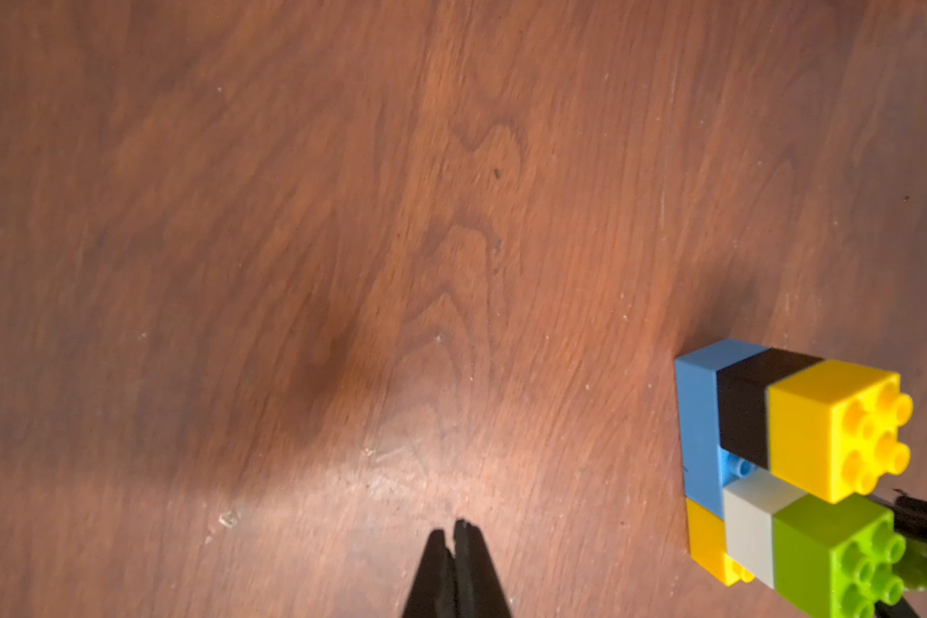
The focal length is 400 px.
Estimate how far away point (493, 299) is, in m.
0.138
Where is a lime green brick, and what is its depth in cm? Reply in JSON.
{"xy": [820, 556], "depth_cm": 12.9}
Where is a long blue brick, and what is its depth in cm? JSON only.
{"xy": [696, 422], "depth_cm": 16.3}
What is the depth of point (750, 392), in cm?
13.9
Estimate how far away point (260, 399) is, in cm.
11.8
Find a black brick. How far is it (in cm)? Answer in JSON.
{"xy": [742, 408], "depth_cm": 14.4}
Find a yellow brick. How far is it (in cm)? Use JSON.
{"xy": [820, 428], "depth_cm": 12.0}
